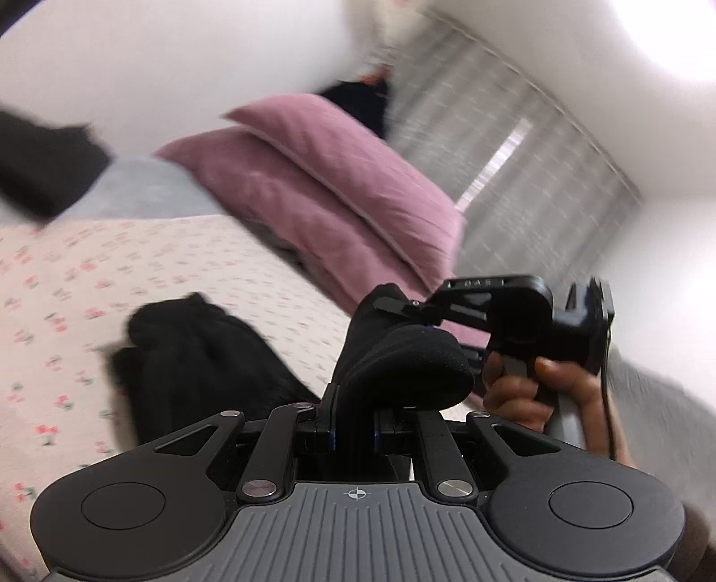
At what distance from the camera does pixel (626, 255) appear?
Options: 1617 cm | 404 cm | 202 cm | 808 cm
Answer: 202 cm
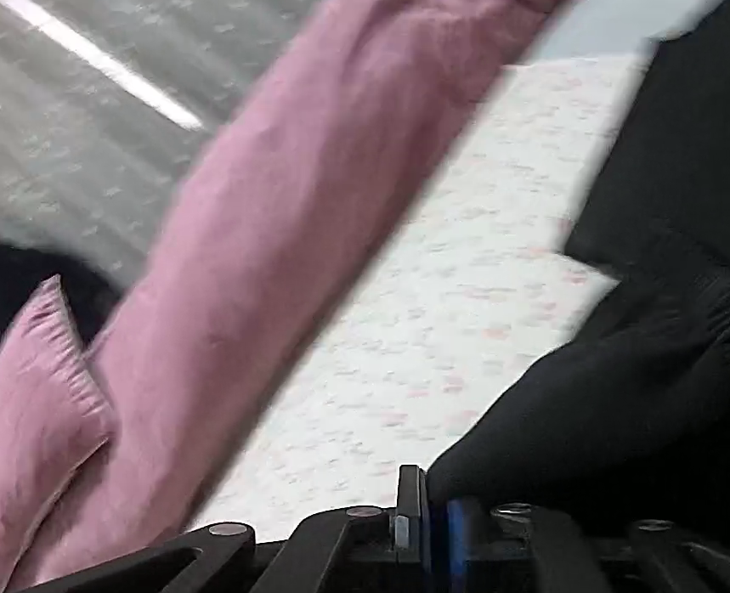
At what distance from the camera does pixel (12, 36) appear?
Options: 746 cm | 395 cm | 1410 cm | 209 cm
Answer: 209 cm
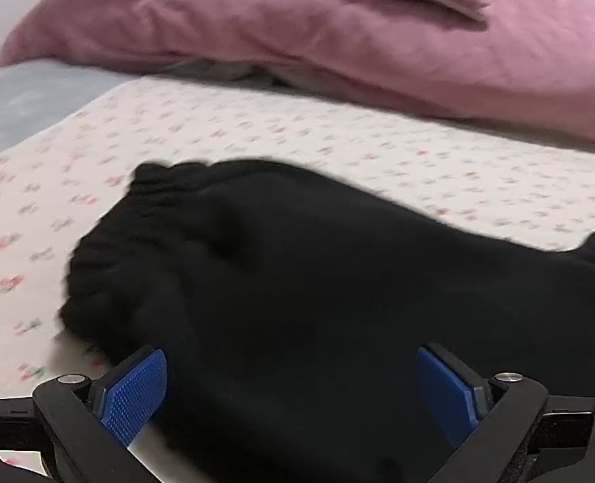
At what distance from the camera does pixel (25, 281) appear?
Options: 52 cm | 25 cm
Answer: 25 cm
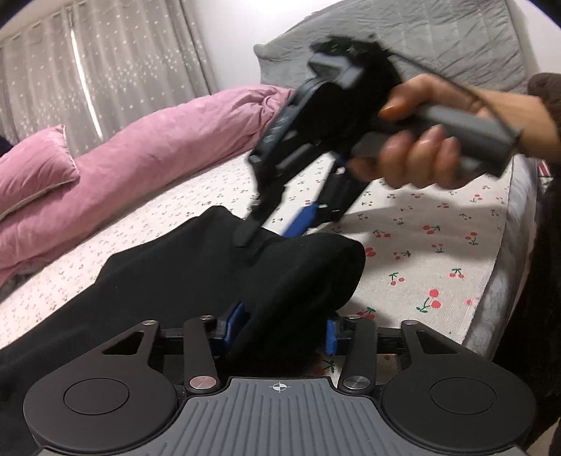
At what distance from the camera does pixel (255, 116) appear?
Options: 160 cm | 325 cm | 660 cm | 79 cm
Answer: 79 cm
